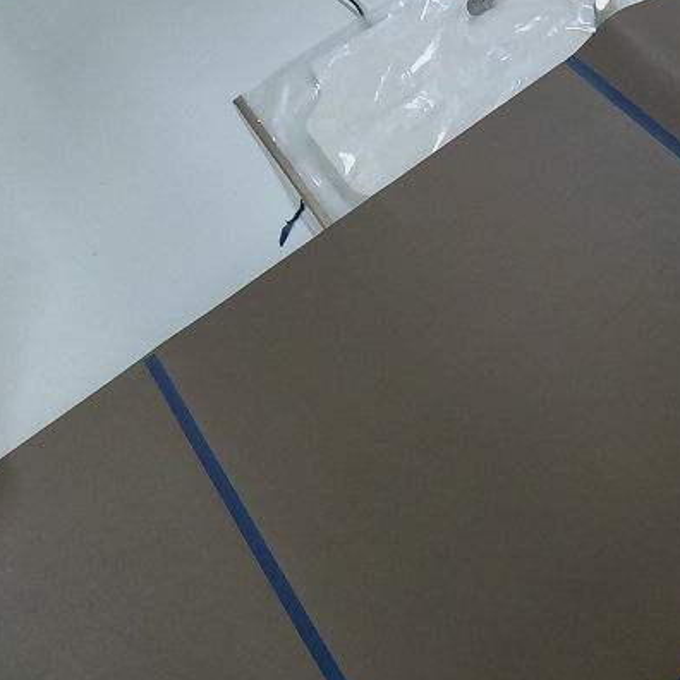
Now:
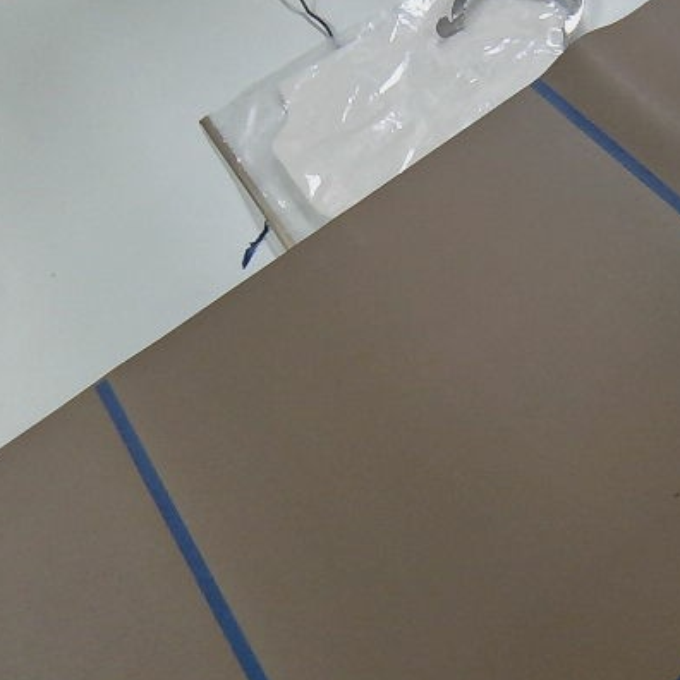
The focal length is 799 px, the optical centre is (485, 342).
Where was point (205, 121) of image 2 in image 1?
[238, 100]
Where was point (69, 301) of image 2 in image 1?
[110, 280]
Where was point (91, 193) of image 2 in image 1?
[128, 173]
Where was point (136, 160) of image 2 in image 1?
[171, 140]
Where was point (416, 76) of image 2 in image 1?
[448, 54]
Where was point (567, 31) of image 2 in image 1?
[598, 8]
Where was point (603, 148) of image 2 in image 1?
[641, 124]
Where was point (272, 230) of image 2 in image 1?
[308, 209]
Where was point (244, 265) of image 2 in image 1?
[282, 243]
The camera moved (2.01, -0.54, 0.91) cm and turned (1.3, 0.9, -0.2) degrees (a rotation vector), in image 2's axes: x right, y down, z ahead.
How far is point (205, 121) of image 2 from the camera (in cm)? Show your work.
In image 1: (238, 100)
Lens distortion: small
With the camera's turn undone = (238, 100) rotated by (-1.3, -0.9, 0.2) degrees = (227, 118)
Disparity in x = 227 - 205 = 22 px
Pixels from centre = 227 - 485 = -258 px
Depth = (focal length * move right - pixels from centre * move ahead) / disparity = (799 * 2.01 - (-258) * 0.91) / 22 = (1605.99 - (-234.78)) / 22 = 1840.77 / 22 = 83.7 cm
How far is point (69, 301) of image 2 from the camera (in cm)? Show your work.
In image 1: (110, 280)
Lens distortion: small
With the camera's turn undone = (110, 280) rotated by (-1.3, -0.9, 0.2) degrees = (95, 296)
Disparity in x = 95 - 69 = 26 px
Pixels from centre = 95 - 485 = -390 px
Depth = (focal length * move right - pixels from centre * move ahead) / disparity = (799 * 2.01 - (-390) * 0.91) / 26 = (1605.99 - (-354.9)) / 26 = 1960.89 / 26 = 75.4 cm
